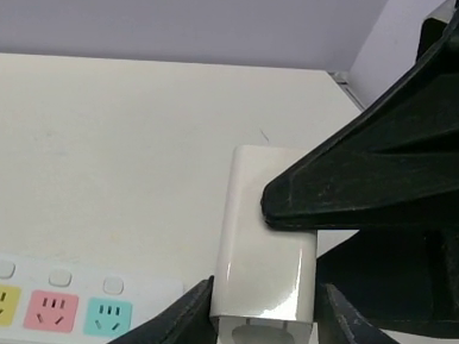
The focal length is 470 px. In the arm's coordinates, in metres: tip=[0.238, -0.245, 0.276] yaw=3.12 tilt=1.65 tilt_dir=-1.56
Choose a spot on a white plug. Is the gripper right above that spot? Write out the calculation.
White plug: pixel (262, 300)
Going straight down, the gripper lands at: (267, 292)
Offset right in the image ≈ -0.009 m
Offset up in the image ≈ -0.017 m
Image right, in the arm's axes = (cos(yaw), sin(yaw)) = (cos(3.12), sin(3.12)) = (-1.000, 0.022)
Image up, in the arm's axes = (-sin(yaw), cos(yaw)) = (-0.022, -1.000)
Move = offset right × image right + offset up × image up = -0.009 × (-1.000, 0.022) + (-0.017) × (-0.022, -1.000) = (0.009, 0.017) m
New position = tip + move = (0.238, -0.245) + (0.009, 0.017) = (0.247, -0.228) m
Distance to move = √(0.009² + 0.017²) = 0.019 m
Lined up (within 0.02 m)? 0.019 < 0.02, so yes
